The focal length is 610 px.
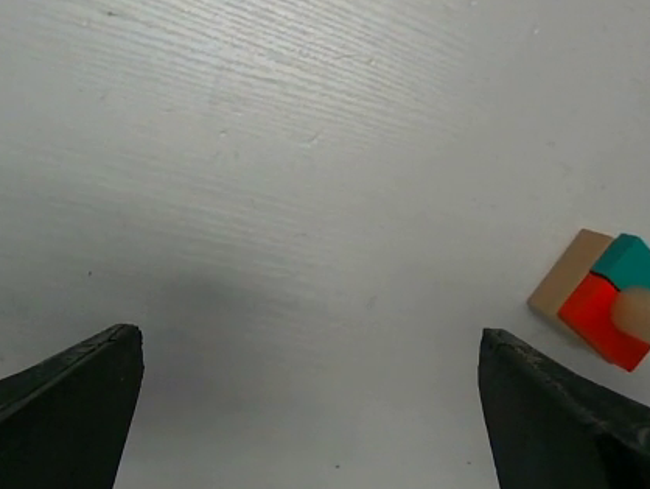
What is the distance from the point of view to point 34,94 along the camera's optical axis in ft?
0.824

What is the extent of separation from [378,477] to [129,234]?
0.601 ft

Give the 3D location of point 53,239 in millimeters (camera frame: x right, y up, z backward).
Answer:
(-117, 2, -264)

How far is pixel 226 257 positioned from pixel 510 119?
6.08 inches

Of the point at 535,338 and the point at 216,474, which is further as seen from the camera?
the point at 535,338

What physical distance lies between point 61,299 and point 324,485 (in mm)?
163

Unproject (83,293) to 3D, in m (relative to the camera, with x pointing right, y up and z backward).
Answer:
(-0.108, -0.022, -0.271)

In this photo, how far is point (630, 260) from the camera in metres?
0.291

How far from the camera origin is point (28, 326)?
268 mm

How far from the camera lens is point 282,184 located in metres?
0.283

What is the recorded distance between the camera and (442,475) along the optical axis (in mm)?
336

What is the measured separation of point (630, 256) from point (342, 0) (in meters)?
0.180

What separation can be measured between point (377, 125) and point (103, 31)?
0.124 meters

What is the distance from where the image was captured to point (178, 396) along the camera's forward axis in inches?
11.45

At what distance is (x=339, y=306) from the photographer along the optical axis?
0.988ft

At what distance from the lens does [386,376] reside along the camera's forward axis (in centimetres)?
31.5

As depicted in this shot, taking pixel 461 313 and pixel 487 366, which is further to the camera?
pixel 461 313

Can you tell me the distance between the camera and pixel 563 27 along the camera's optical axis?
0.300 m

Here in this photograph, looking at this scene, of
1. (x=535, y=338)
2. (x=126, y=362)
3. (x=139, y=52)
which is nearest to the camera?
(x=126, y=362)

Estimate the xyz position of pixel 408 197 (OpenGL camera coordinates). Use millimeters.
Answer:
(41, 23, -298)

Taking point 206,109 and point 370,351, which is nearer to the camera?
point 206,109

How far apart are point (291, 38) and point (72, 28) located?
0.296ft

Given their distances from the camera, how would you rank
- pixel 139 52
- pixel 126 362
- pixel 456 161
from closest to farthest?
1. pixel 126 362
2. pixel 139 52
3. pixel 456 161
